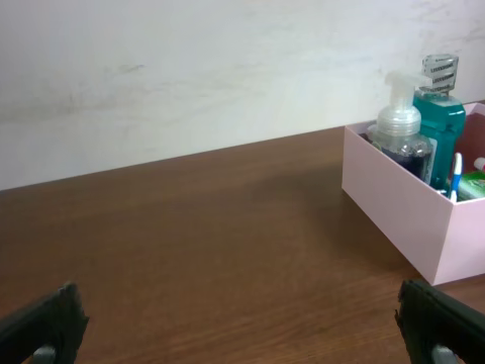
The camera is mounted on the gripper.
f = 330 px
approach-axis distance from fingertips to the blue mouthwash bottle seen at <442, 110>: 26.4 centimeters
the blue mouthwash bottle seen at <442, 110> horizontal side vs hand: Right
